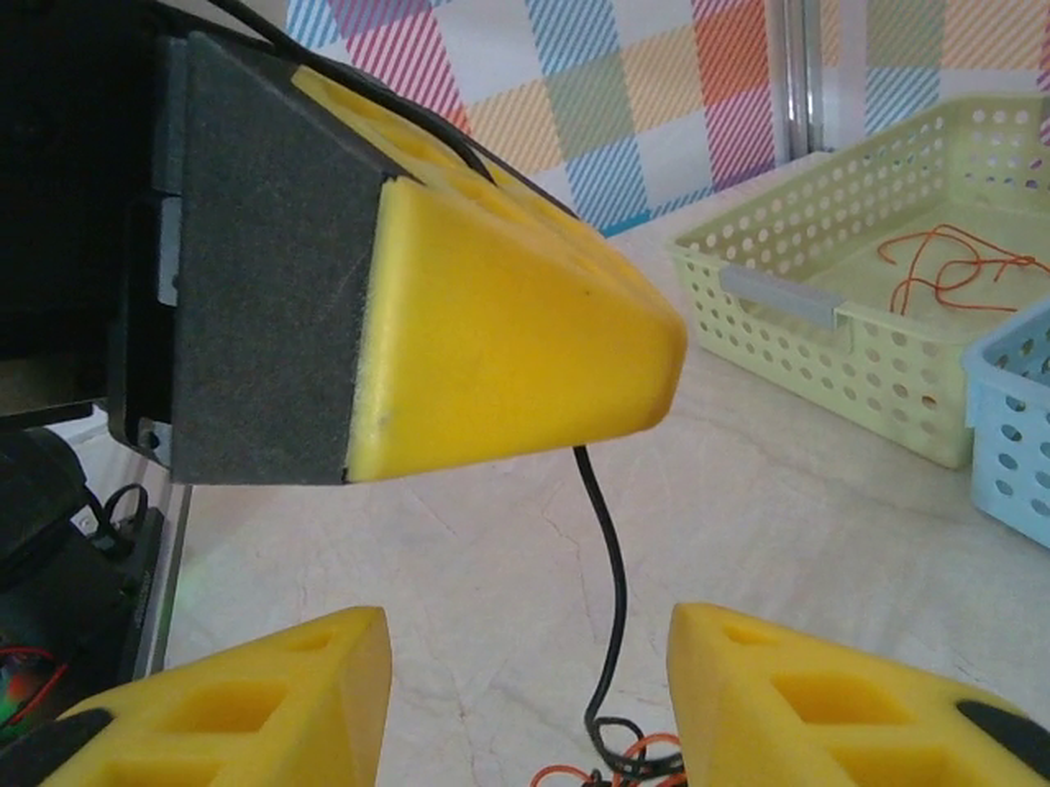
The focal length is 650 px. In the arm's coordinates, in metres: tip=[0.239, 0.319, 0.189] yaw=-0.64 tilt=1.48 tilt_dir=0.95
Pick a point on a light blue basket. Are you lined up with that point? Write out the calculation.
Light blue basket: at (1004, 425)
Going straight down, the gripper lands at: (527, 638)
Error right in the picture ≈ 0.166 m
Error up in the picture ≈ 0.146 m
Picture right, in the arm's axes = (cos(yaw), sin(yaw)) = (cos(-0.64), sin(-0.64)) = (0.802, -0.597)
Picture up, in the arm's axes = (-sin(yaw), cos(yaw)) = (0.597, 0.802)
Move = error right × picture right + error up × picture up = 0.166 × (0.802, -0.597) + 0.146 × (0.597, 0.802) = (0.220, 0.018) m
New position = tip + move = (0.239, 0.319) + (0.220, 0.018) = (0.459, 0.337) m
Length of the move = √(0.220² + 0.018²) = 0.221 m
Lined up (within 0.02 m)? 0.221 ≥ 0.02, so no
